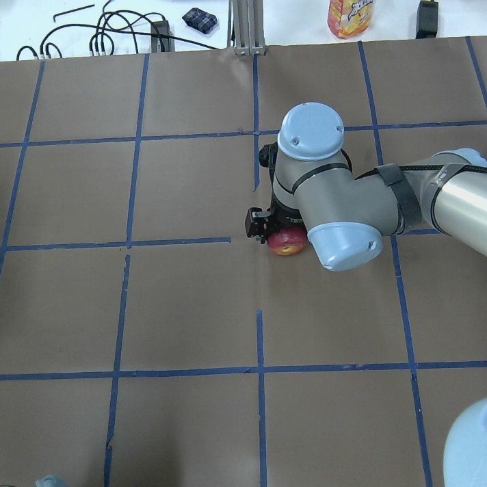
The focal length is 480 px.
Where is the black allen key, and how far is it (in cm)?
(85, 7), 128.5 cm
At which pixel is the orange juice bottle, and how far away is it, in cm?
(345, 18), 116.2 cm
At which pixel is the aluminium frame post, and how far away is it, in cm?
(248, 15), 97.6 cm
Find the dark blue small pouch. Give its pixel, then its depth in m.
(202, 22), 1.208 m
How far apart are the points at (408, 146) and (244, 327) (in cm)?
48.6
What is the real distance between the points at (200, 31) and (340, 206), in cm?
87.0
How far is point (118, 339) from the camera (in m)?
0.822
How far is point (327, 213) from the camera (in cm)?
53.9
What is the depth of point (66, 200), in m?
0.942
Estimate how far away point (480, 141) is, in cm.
94.4
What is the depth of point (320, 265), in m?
0.858
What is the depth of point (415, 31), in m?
1.157
